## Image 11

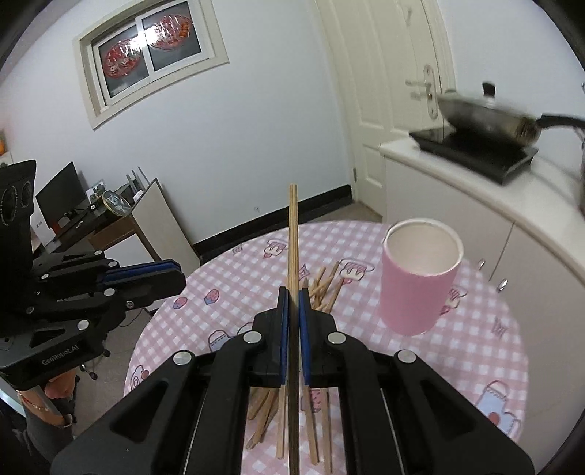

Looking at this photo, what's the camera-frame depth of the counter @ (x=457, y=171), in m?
0.36 m or so.
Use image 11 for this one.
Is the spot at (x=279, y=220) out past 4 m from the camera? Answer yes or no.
no
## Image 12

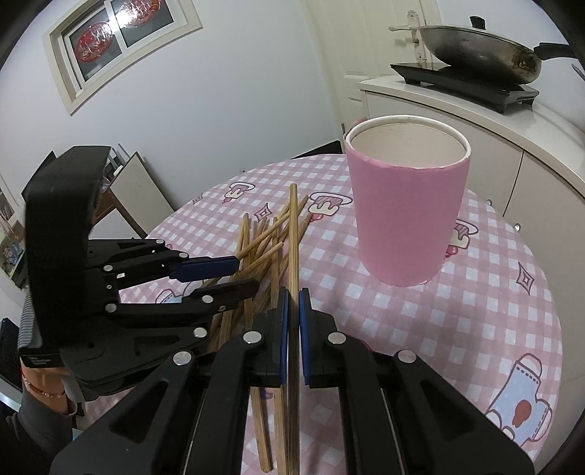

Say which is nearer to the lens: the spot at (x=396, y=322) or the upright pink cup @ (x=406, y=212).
The upright pink cup @ (x=406, y=212) sits closer.
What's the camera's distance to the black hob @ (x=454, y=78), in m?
Around 0.24 m.
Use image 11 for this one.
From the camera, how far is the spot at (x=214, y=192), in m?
About 1.52 m.
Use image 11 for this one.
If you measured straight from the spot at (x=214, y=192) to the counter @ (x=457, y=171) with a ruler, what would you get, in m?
Close to 1.48 m.
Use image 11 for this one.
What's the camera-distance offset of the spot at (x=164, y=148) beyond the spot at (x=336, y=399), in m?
My estimate is 1.06 m.
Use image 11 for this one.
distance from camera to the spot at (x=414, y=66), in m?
Close to 0.67 m.
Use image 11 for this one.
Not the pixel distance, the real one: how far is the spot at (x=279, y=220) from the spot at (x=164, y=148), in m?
Approximately 1.03 m.
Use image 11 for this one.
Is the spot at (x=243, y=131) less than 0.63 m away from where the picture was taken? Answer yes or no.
no
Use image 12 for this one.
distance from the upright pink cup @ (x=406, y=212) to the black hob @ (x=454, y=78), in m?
About 0.36 m, straight-line.
